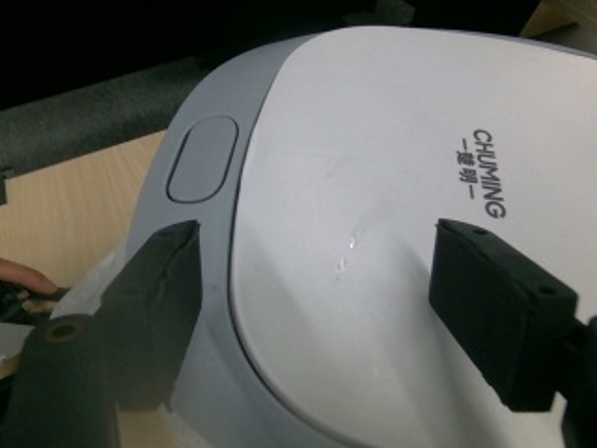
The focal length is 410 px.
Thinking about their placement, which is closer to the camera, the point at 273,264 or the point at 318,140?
the point at 273,264

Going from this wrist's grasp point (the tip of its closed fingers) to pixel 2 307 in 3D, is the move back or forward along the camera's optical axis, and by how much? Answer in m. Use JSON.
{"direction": "forward", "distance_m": 0.139}

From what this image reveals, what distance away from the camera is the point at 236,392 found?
10.3cm

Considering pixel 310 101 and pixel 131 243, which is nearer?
pixel 131 243

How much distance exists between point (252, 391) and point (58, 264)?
14.74 inches

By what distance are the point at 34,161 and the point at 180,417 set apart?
5.033 feet

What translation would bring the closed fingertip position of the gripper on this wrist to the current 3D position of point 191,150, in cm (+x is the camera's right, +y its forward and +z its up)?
(-4.3, 3.3, 3.3)

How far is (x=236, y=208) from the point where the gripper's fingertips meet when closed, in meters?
0.032

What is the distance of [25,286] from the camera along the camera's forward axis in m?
0.283

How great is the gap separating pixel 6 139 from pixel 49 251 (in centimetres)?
129.7

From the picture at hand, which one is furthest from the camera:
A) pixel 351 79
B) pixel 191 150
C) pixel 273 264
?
pixel 351 79

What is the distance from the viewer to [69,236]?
0.417m

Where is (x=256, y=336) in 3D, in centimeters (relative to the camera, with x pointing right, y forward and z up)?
(-1.1, 10.1, -2.8)

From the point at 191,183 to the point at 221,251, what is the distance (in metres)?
0.030

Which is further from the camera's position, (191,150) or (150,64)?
(150,64)

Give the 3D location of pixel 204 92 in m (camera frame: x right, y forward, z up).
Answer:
(-0.039, 0.167, 0.055)

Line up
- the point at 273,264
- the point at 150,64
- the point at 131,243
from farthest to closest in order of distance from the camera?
the point at 150,64
the point at 131,243
the point at 273,264

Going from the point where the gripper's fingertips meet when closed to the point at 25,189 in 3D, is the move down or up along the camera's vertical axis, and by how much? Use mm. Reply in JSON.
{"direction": "up", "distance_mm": 46}

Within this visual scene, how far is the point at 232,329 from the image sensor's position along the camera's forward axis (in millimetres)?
100

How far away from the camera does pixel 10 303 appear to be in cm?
25.3

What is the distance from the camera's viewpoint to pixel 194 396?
10.5 centimetres

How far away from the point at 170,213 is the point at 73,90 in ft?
5.313

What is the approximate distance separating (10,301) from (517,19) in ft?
4.461

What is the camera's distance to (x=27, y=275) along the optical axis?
0.283m

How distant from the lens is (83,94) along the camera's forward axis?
1.515 metres

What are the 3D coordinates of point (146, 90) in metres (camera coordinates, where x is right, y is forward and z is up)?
(-0.584, 1.528, 0.512)

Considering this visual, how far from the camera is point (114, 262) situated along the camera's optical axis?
0.161 meters
